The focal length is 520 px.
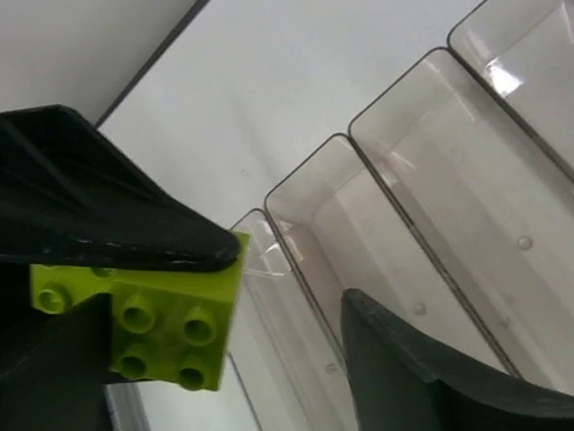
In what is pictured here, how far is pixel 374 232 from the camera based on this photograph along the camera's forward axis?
0.382 m

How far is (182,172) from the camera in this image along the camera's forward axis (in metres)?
0.513

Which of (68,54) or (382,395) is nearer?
(382,395)

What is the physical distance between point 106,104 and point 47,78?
91 mm

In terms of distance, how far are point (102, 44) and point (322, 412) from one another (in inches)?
19.95

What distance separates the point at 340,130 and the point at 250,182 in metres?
0.094

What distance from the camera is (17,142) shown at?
0.470 ft

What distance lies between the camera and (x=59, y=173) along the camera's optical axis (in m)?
0.140

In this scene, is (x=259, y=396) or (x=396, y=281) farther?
(x=259, y=396)

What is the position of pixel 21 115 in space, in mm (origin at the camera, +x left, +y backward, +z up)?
(80, -150, 30)

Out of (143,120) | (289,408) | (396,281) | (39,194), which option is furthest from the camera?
(143,120)

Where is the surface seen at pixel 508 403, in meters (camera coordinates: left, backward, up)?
(-0.029, -0.070, -0.025)

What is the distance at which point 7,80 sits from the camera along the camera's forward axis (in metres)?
0.602

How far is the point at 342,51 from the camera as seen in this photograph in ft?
1.420

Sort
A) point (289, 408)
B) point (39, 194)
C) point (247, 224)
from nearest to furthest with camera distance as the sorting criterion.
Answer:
point (39, 194), point (289, 408), point (247, 224)

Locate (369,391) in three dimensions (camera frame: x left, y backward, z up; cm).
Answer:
(-1.8, -11.4, -3.9)

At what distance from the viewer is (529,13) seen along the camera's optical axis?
34.3cm

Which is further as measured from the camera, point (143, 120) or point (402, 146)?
point (143, 120)

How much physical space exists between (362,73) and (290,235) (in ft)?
0.460

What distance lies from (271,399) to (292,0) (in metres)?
0.350

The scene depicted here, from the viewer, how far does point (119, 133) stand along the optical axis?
23.12 inches

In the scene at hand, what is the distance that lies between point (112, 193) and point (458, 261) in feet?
0.845

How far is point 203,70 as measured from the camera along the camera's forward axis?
525 mm
